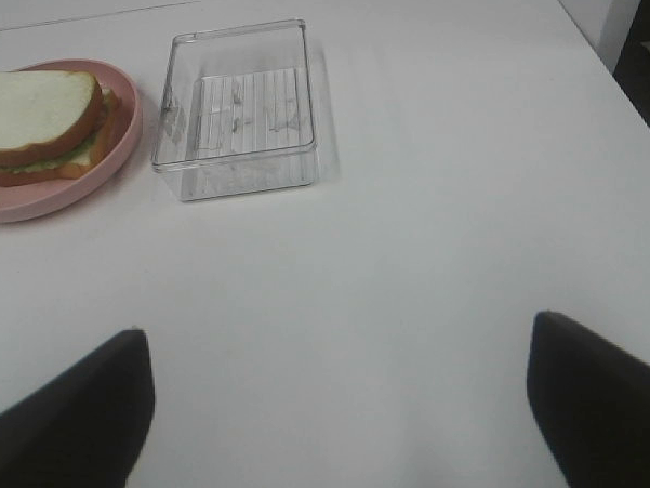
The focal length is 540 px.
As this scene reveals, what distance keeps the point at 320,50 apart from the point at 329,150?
156 mm

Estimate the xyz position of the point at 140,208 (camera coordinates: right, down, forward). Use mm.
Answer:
(-157, -31, 463)

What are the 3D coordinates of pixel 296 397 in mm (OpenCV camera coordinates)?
(-18, 97, 348)

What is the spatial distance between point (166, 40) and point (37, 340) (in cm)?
37.4

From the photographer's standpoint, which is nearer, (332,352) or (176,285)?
(332,352)

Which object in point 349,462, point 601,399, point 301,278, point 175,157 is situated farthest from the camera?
point 175,157

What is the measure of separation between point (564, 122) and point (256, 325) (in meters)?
0.317

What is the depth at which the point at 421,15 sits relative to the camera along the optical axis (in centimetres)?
59.3

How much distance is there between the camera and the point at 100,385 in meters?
0.097

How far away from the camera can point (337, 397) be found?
1.132ft

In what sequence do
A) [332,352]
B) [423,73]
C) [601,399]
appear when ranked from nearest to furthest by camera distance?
[601,399] → [332,352] → [423,73]

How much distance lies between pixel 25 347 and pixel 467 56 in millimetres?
467

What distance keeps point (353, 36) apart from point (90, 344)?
40.6 cm

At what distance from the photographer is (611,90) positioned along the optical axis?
488 mm

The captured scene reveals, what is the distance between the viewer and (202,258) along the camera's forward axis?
42.4 centimetres

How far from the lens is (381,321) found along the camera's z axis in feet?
1.224

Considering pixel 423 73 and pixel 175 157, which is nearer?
pixel 175 157

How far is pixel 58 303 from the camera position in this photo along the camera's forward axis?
41.2 centimetres

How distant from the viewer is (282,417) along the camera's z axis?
0.342 m

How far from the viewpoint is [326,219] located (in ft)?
1.425

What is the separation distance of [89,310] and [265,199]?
158 millimetres

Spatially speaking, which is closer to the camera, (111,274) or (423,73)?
(111,274)

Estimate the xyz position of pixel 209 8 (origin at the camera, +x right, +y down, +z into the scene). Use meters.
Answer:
(-0.140, -0.286, 0.649)
